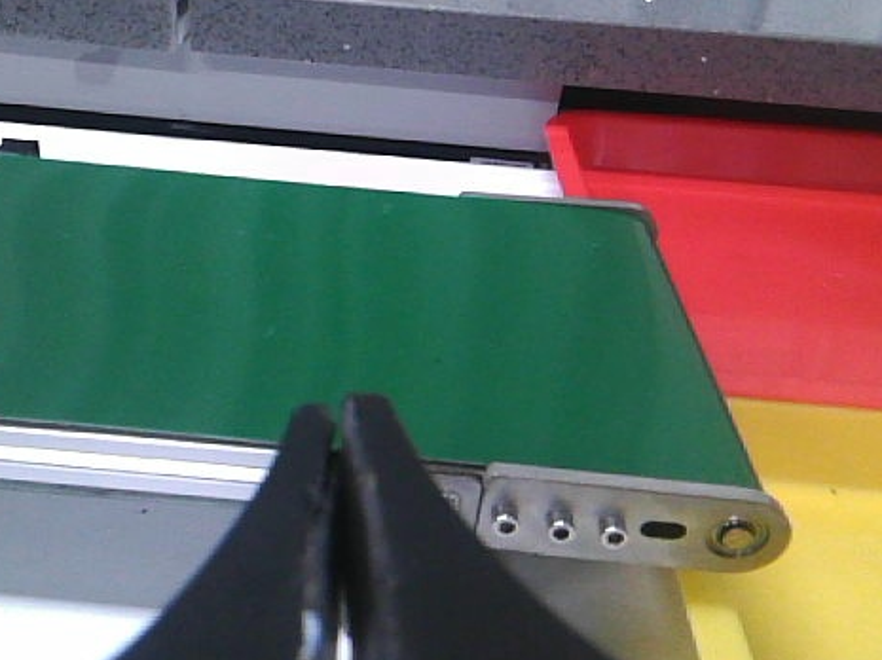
**To reach the yellow tray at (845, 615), how far do I go left or right, up or down, forward or back? Answer in inches.**
right by 6.2 inches, down by 5.9 inches and forward by 5.4 inches

